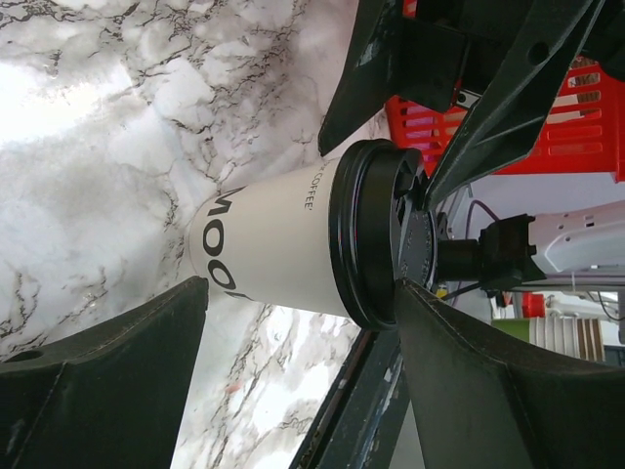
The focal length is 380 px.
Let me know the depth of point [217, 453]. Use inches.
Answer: 8.9 inches
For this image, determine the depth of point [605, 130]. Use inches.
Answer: 13.5 inches
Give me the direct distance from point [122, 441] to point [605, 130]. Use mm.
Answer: 426 millimeters
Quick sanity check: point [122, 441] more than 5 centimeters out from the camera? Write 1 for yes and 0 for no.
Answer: 1
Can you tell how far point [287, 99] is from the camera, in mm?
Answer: 301 millimeters
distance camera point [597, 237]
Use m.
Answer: 0.422 meters
